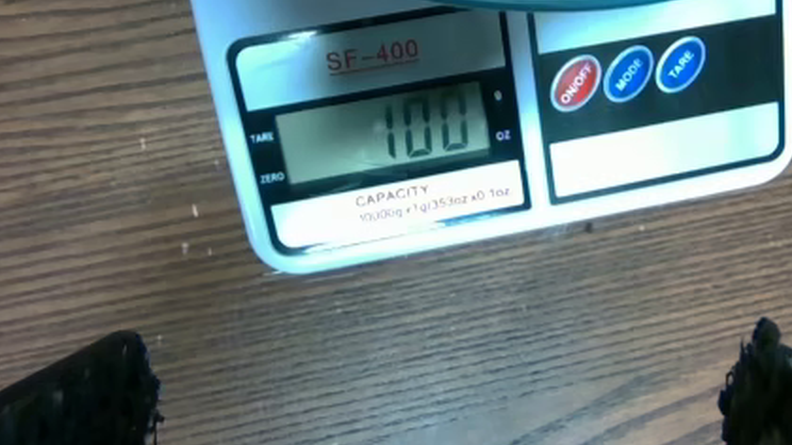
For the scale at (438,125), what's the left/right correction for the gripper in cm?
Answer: left by 0.3cm
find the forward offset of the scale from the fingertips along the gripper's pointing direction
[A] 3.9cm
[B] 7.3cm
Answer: [B]
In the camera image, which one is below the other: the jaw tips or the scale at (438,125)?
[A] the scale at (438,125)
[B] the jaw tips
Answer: [B]
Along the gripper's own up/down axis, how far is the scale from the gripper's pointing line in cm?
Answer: up by 0.9cm
